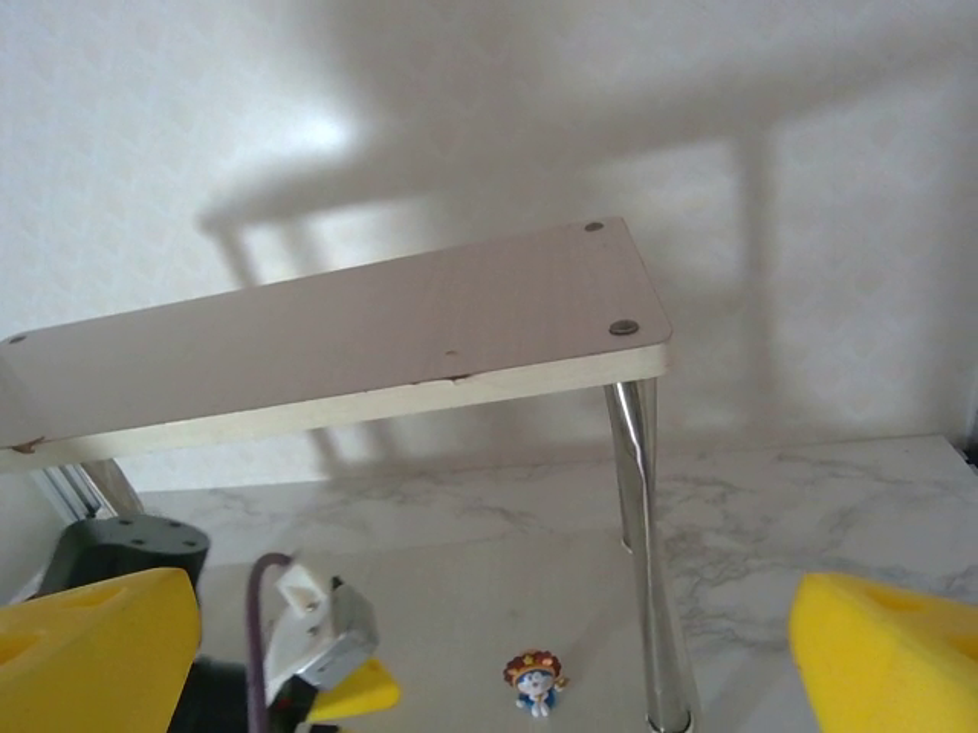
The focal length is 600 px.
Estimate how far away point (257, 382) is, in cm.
29.5
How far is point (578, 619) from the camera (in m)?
0.471
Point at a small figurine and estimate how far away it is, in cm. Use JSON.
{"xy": [531, 672], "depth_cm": 39.9}
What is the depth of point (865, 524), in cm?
56.9
